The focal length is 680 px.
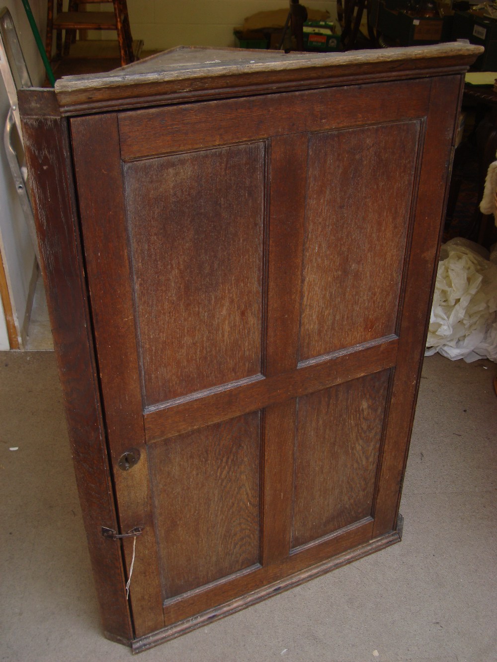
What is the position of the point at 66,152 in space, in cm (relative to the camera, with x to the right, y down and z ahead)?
(-29, -29, 109)

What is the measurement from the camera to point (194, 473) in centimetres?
155

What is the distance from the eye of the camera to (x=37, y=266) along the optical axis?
11.0 ft

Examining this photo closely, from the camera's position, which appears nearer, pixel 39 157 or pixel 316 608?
pixel 39 157

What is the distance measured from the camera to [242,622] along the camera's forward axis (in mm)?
1773

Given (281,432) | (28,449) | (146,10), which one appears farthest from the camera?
(146,10)

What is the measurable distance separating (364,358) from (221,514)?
1.68 ft

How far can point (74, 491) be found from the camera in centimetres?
218

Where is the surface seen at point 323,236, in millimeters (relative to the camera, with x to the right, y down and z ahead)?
(155, -194, 1403)

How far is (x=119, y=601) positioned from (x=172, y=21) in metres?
5.49

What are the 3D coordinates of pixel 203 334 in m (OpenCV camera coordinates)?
(-0.09, 0.01, 1.38)

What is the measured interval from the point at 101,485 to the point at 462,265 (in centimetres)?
190

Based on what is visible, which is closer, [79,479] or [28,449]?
[79,479]

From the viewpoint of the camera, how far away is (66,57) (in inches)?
168

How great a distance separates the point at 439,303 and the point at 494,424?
55 cm

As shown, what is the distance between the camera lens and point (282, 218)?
1.33 meters

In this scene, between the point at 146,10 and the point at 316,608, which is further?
the point at 146,10

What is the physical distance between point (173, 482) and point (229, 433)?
17 centimetres

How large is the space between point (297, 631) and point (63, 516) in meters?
0.79

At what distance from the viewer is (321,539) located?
1.87m

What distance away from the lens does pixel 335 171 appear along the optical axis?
1344mm

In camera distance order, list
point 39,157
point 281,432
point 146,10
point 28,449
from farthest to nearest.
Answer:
point 146,10 → point 28,449 → point 281,432 → point 39,157

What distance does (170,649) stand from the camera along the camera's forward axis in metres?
1.70
